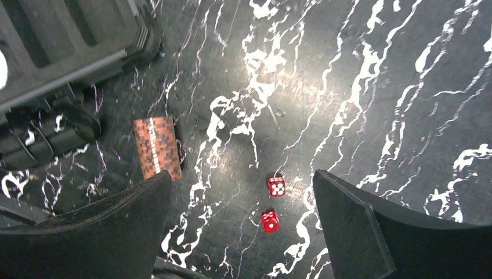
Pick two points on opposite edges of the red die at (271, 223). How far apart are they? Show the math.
True size: about 2.5 cm
Endpoints: (267, 211), (274, 232)
Apparent size = sqrt((274 - 267)^2 + (232 - 211)^2) = 22 px
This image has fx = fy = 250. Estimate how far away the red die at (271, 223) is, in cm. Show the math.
Distance from the camera = focal length * true size / apparent size = 250 * 2.5 / 22 = 28.4 cm
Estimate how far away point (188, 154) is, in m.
0.293
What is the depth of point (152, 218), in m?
0.116
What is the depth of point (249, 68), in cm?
27.6
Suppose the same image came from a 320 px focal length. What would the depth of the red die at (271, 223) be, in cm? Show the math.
Distance from the camera = focal length * true size / apparent size = 320 * 2.5 / 22 = 36.4 cm
